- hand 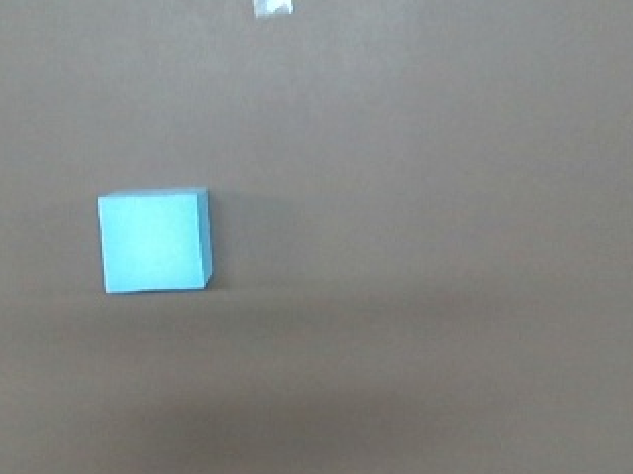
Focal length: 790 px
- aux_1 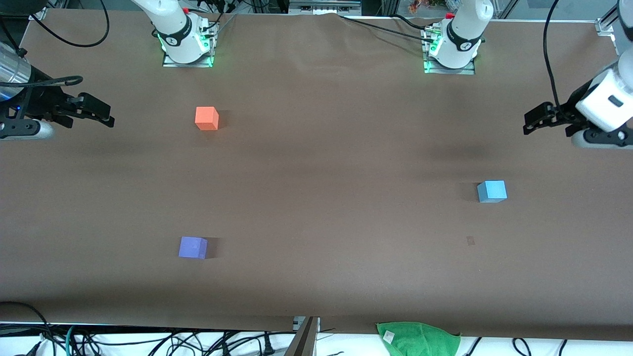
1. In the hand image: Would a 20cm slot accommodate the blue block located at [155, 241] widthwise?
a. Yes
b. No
a.
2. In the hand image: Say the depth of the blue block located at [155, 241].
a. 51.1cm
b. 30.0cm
a.
